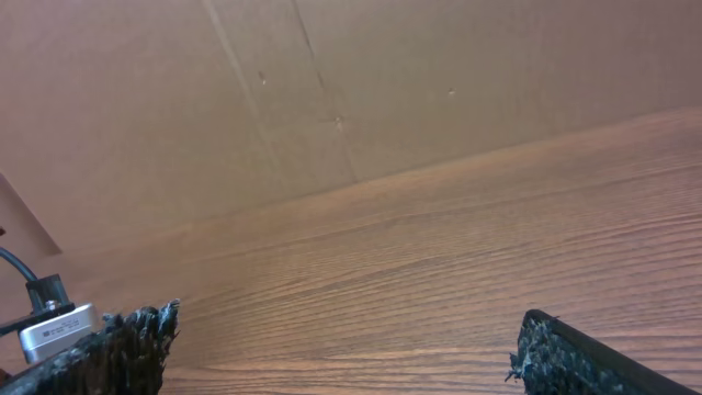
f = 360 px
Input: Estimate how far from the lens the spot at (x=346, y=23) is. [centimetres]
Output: 54.4 cm
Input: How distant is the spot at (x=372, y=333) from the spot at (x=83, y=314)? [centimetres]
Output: 23.1 cm
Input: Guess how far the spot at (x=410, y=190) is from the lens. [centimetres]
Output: 56.2 cm
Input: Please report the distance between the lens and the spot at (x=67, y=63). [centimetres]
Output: 66.6 cm
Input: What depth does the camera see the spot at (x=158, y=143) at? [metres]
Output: 0.708 m
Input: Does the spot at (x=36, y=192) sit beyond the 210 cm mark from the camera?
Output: no
